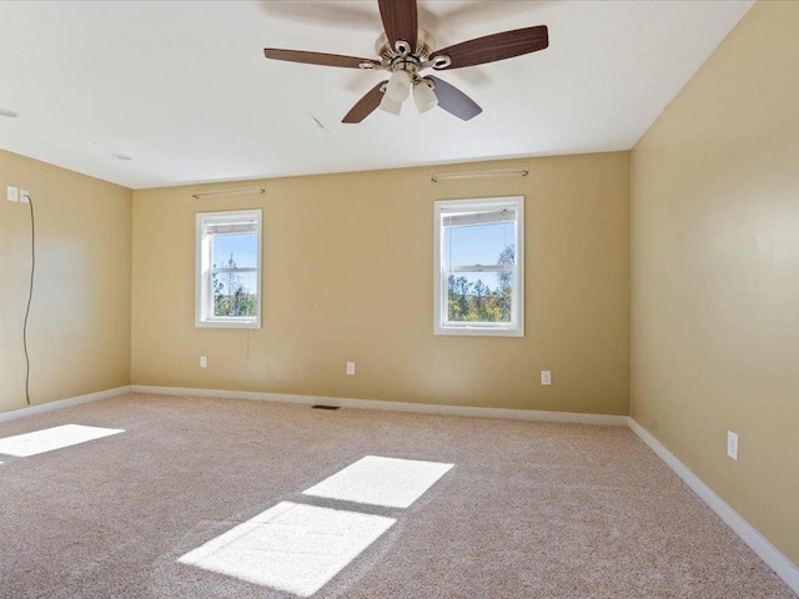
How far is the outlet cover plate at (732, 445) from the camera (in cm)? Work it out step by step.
Edge pixels: (732, 431), (732, 459)
Actual size ≈ 13.8 cm
Apparent size = 459 - 431 = 28 px
Focal length ≈ 420 px
Distance = focal length * actual size / apparent size = 420 * 13.8 / 28 = 207.0 cm
